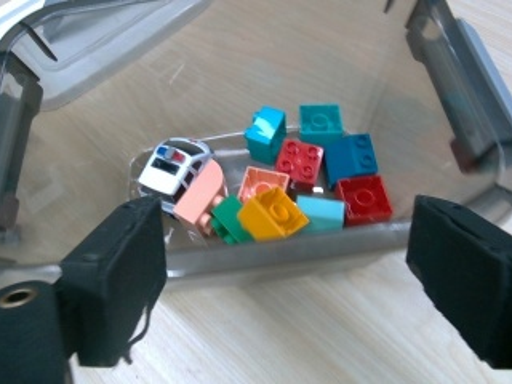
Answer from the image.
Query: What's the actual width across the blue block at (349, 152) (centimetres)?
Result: approx. 3.5 cm
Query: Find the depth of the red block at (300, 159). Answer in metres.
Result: approx. 0.261 m
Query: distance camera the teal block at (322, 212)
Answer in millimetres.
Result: approx. 235 mm
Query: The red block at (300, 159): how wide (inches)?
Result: approx. 1.3 in
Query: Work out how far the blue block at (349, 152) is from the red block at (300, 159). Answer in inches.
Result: approx. 1.4 in
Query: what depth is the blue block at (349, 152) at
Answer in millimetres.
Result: approx. 251 mm
